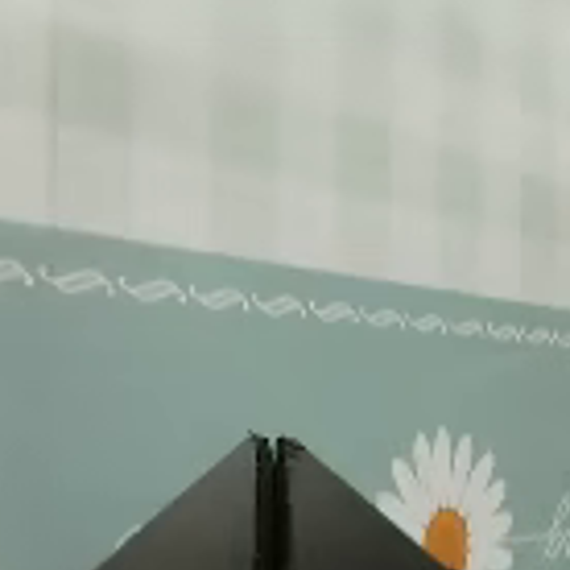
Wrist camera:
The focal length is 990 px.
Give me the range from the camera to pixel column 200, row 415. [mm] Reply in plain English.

405 mm from the camera.

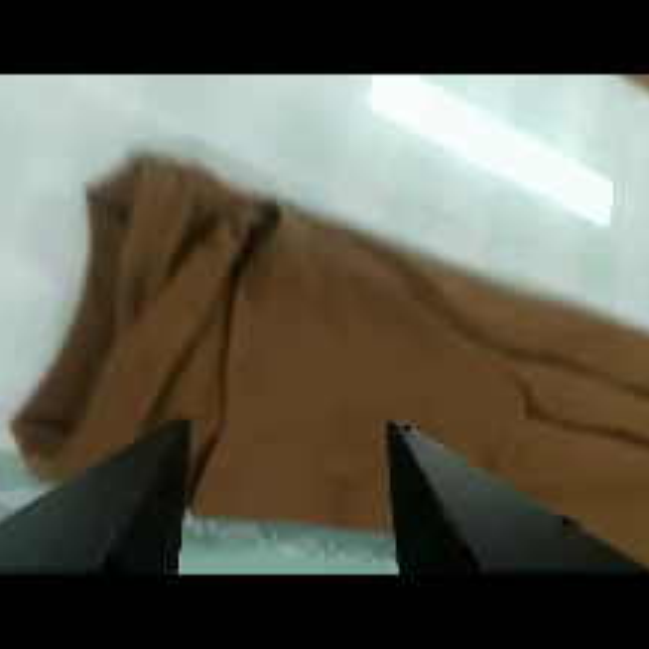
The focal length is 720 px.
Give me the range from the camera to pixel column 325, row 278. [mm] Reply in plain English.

401 mm from the camera.

